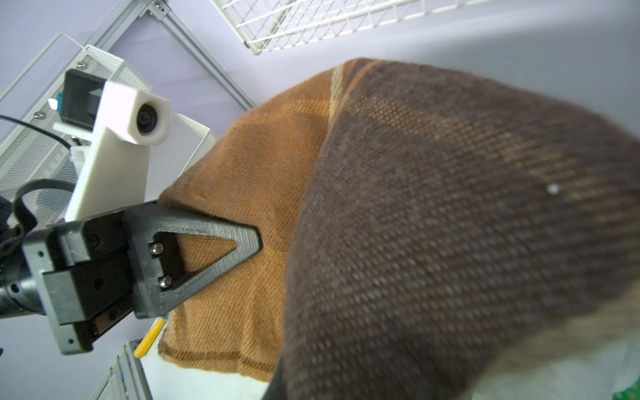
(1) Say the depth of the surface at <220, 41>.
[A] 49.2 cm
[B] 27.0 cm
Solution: A
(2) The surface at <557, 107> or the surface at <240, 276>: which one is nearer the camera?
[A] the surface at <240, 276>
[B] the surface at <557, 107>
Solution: B
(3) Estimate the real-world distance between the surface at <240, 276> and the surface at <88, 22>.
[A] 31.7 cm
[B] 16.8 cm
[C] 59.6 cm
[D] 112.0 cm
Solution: C
